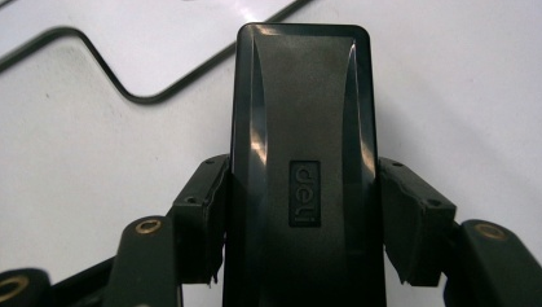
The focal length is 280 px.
Tell me the distance between the camera and the point at <436, 40>. 16.2cm.
Find the distance between the point at <361, 163> and the camera. 7.9cm.
Depth reading at the point at <27, 47>? 17.1cm.
Is it more than 32cm from the camera to the point at <61, 255>? No.
Tell me the distance between the camera and the point at <136, 86>. 16.0cm.
Please give distance of the point at <463, 99> from the point at <436, 40>. 3.8cm.
Please report the distance between the lens and the point at <400, 87>. 15.5cm.
